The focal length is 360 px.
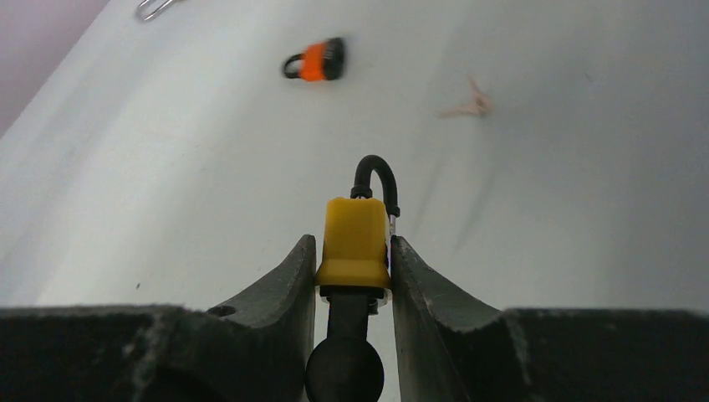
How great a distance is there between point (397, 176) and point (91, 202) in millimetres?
369

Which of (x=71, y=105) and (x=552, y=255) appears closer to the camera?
(x=552, y=255)

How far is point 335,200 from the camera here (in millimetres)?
134

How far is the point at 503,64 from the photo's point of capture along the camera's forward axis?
1.087 feet

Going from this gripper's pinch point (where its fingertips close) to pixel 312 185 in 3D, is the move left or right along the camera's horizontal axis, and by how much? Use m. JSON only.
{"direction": "left", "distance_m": 0.042}

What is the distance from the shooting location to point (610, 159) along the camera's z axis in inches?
10.71

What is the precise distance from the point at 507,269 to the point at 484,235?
0.099 ft

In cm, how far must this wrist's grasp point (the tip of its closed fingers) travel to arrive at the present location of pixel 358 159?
19.7

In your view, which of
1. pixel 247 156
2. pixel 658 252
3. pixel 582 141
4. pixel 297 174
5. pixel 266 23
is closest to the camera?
pixel 658 252

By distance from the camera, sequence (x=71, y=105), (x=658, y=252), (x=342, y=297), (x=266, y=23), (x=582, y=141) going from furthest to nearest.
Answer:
(x=71, y=105) > (x=266, y=23) > (x=582, y=141) > (x=658, y=252) > (x=342, y=297)

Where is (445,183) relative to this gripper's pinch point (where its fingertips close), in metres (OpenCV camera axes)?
(0.075, -0.033, 0.154)

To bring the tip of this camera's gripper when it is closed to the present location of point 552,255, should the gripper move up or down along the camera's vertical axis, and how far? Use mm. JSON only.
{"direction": "down", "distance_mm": 21}

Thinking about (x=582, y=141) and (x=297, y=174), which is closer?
(x=582, y=141)

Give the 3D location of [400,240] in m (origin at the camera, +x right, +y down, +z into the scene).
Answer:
(0.016, 0.014, 0.135)

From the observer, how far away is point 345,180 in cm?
33.4

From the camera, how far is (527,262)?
0.262m

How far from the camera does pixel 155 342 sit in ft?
0.108

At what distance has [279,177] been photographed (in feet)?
1.172

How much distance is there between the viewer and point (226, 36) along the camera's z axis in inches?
18.43

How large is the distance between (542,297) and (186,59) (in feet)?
1.626

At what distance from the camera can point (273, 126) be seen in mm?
385

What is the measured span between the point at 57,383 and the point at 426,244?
27.2 cm

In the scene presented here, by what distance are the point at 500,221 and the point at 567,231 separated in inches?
1.83

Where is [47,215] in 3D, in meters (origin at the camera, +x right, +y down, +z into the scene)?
(-0.383, 0.016, 0.439)

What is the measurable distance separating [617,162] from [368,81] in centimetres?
23.1

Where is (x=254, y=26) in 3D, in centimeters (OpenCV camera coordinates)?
(-13.2, -22.6, 45.9)
